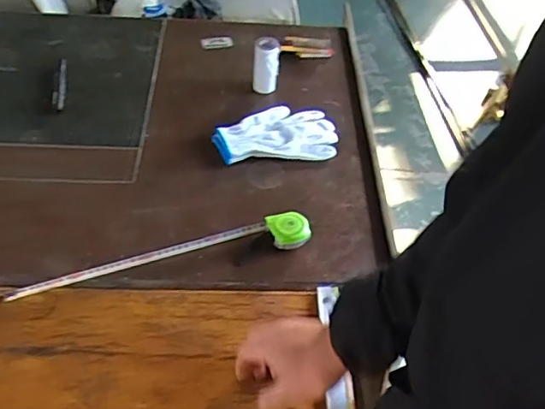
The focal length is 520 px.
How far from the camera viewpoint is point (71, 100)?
985mm

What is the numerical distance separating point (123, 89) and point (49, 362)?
550 mm

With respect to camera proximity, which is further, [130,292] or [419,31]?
[419,31]

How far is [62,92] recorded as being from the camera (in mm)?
987

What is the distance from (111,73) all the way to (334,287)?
0.633 metres

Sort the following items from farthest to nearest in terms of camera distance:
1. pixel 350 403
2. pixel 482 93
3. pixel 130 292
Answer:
pixel 482 93 > pixel 130 292 > pixel 350 403

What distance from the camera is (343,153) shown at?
0.931 metres

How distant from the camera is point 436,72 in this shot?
2.317 m

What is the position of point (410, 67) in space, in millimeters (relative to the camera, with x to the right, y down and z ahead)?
(607, -605, 2312)

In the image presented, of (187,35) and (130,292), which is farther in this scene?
(187,35)

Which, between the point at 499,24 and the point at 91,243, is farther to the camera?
the point at 499,24

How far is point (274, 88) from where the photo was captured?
1005 mm

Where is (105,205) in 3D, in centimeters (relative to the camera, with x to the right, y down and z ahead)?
(-26.3, 0.2, 82.7)

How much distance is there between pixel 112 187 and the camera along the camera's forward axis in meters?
0.853

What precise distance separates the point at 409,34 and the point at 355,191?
1.815 m

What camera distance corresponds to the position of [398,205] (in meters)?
1.848

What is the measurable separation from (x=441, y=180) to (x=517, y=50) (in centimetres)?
96.3

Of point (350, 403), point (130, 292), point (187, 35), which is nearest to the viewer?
point (350, 403)

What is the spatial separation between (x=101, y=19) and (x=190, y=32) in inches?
7.92

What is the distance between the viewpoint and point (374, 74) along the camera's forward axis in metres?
2.304

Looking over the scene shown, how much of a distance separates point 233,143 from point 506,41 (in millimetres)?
2115

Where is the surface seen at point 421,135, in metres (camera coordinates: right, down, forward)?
(0.587, -0.271, 2.068)

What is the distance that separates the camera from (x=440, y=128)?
2113 mm
